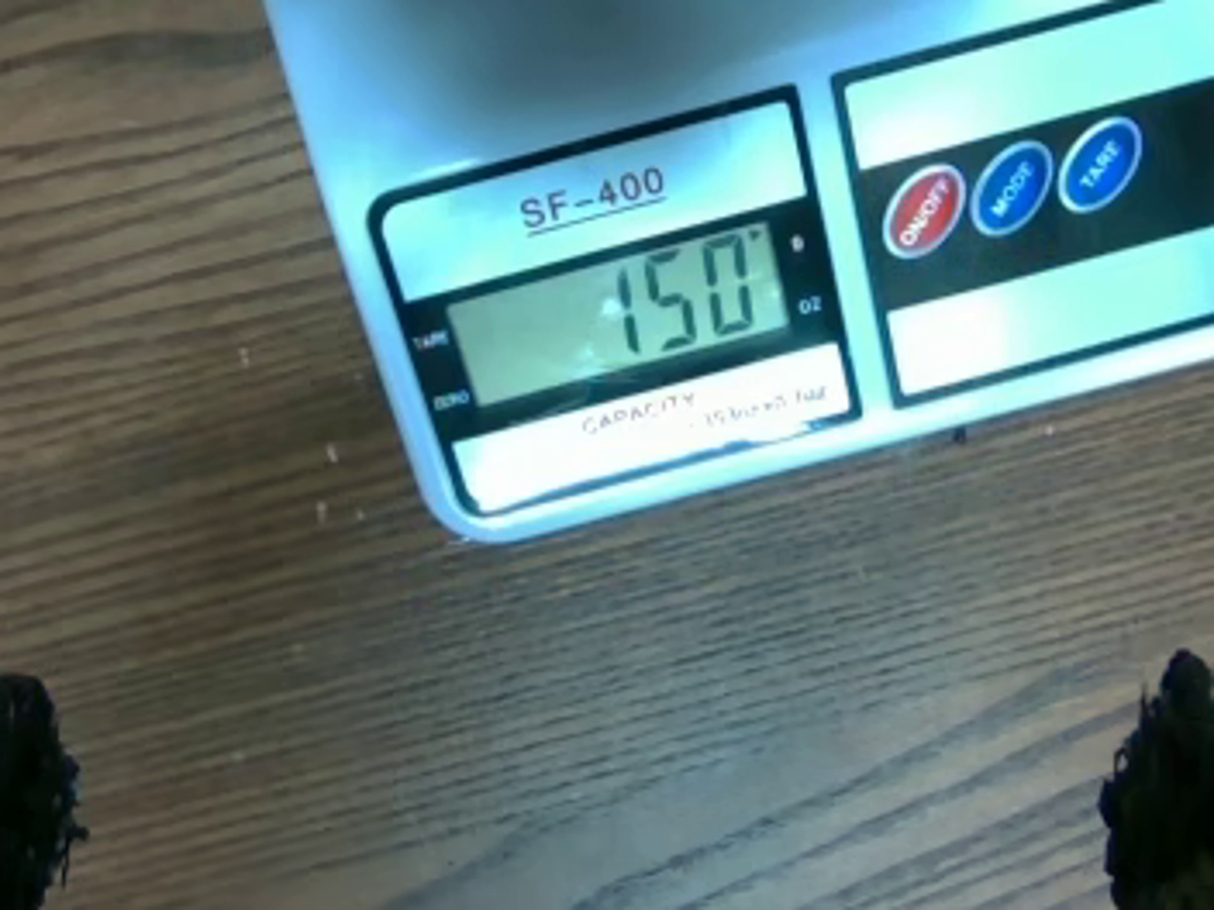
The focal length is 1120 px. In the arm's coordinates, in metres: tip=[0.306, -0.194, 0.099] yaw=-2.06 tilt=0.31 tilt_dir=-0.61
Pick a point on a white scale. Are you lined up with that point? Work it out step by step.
White scale: pixel (770, 222)
Going straight down, the gripper lands at: (591, 466)
Gap right in the picture: about 0.028 m
Gap up in the picture: about 0.041 m
Picture right, in the arm's axes = (cos(yaw), sin(yaw)) = (cos(-2.06), sin(-2.06)) = (-0.470, -0.883)
Picture up, in the arm's axes = (-sin(yaw), cos(yaw)) = (0.883, -0.470)
Move = gap right * picture right + gap up * picture up = 0.028 * (-0.470, -0.883) + 0.041 * (0.883, -0.470) = (0.023, -0.044) m
Target = tip + move = (0.306, -0.194) + (0.023, -0.044) = (0.329, -0.238) m
Distance to move = sqrt(0.023^2 + (-0.044)^2) = 0.050 m
Lined up (within 0.02 m)? 0.050 >= 0.02, so no
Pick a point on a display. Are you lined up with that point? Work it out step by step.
Display: pixel (677, 298)
Going straight down, the gripper lands at: (591, 466)
Gap right in the picture: about 0.013 m
Gap up in the picture: about 0.029 m
Picture right, in the arm's axes = (cos(yaw), sin(yaw)) = (cos(-2.06), sin(-2.06)) = (-0.470, -0.883)
Picture up, in the arm's axes = (-sin(yaw), cos(yaw)) = (0.883, -0.470)
Move = gap right * picture right + gap up * picture up = 0.013 * (-0.470, -0.883) + 0.029 * (0.883, -0.470) = (0.019, -0.025) m
Target = tip + move = (0.306, -0.194) + (0.019, -0.025) = (0.325, -0.219) m
Distance to move = sqrt(0.019^2 + (-0.025)^2) = 0.031 m
Lined up (within 0.02 m)? 0.031 >= 0.02, so no
